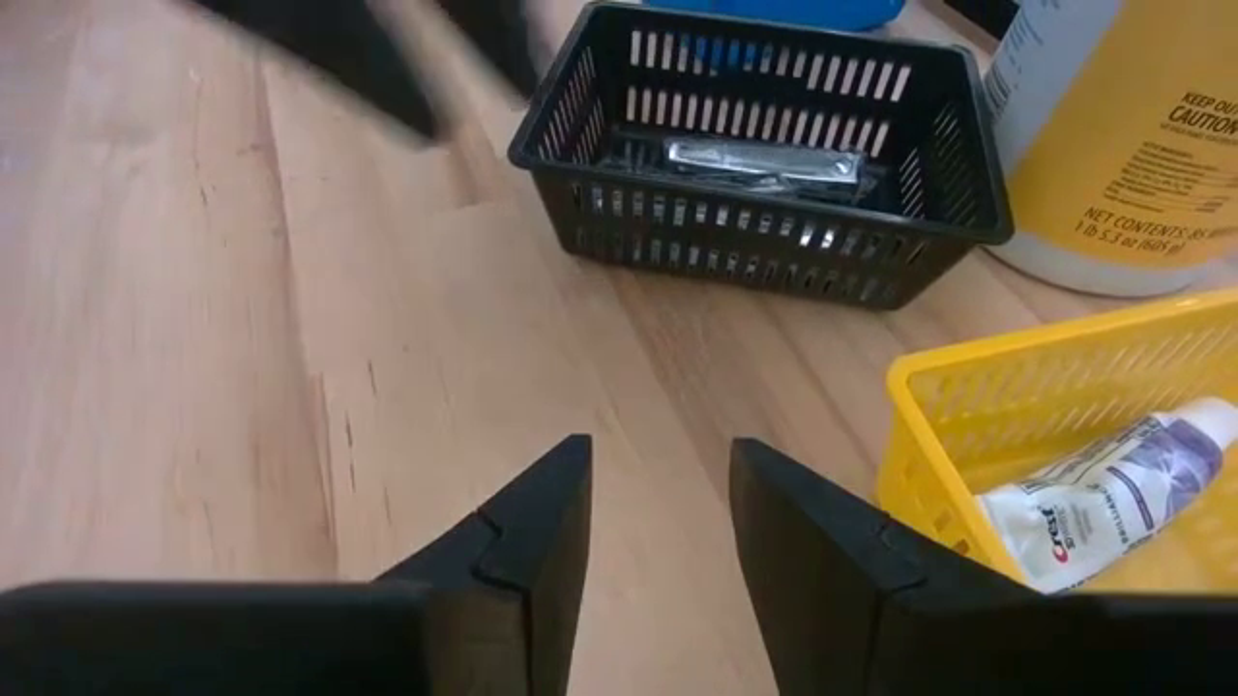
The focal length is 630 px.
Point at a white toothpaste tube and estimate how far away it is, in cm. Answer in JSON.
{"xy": [1097, 501], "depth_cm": 16.8}
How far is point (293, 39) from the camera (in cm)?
12.2
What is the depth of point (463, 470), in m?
0.19
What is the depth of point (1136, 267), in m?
0.23
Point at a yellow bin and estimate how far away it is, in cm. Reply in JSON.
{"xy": [1008, 399], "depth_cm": 16.9}
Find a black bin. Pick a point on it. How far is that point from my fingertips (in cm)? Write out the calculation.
Where the fingertips would meet: pixel (675, 460), depth ≈ 10.9 cm
Black bin: pixel (660, 70), depth ≈ 27.1 cm
Ahead = object depth - fingertip depth = 27.1 - 10.9 = 16.2 cm
Right of the fingertips ≈ 1.0 cm
Down from the fingertips ≈ -14.1 cm
Distance = √(ahead² + right² + down²) = √(16.2² + 1.0² + (-14.1)²) = 21.5 cm
